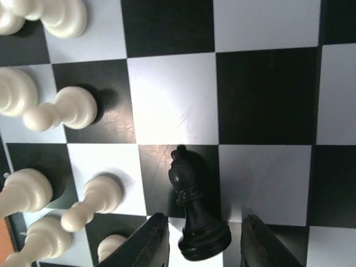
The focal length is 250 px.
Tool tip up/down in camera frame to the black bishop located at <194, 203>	up
